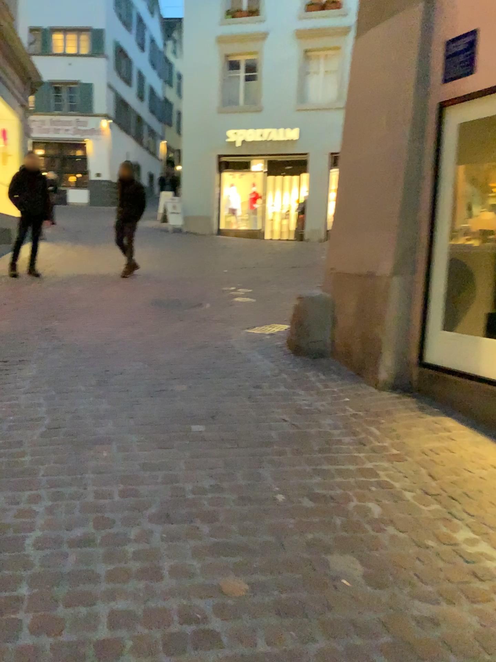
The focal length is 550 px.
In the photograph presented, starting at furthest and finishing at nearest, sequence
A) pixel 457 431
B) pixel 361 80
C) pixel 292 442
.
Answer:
pixel 361 80, pixel 457 431, pixel 292 442

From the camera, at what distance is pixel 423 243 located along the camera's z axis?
12.7ft

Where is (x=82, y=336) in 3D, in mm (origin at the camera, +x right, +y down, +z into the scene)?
(-1371, 104, 4566)

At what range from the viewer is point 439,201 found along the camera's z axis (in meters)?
3.83

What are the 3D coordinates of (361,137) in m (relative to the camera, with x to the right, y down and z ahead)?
(0.90, -1.46, 4.28)

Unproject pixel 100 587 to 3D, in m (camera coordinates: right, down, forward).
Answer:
(-0.46, 0.84, 1.74)

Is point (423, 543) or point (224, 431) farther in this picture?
point (224, 431)

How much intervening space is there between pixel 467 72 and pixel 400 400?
2.19m

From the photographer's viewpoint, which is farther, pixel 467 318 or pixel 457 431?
pixel 467 318

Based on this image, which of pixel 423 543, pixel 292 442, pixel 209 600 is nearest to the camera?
pixel 209 600

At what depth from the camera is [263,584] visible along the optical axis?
5.99 feet

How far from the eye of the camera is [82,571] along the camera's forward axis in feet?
5.91

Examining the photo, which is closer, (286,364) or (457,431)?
(457,431)

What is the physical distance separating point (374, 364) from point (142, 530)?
2.43 m

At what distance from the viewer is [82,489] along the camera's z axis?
230cm

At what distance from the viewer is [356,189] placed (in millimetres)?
4328

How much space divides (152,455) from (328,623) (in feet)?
4.03

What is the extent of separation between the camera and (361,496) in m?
2.47

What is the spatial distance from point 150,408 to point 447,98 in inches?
110

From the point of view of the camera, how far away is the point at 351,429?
10.5 feet

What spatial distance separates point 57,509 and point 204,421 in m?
1.10

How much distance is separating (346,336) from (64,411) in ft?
7.45

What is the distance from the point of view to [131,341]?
4.50 m
